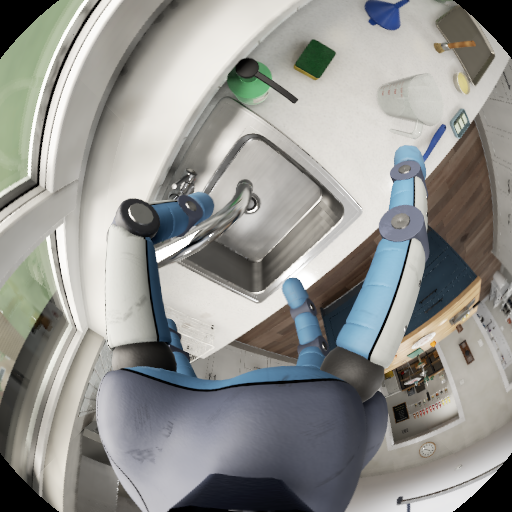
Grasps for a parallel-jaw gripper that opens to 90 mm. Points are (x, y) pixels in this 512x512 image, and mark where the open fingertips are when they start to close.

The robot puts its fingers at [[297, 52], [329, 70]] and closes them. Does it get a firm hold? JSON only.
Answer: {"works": true}

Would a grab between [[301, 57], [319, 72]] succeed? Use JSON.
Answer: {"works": false, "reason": "too_narrow"}

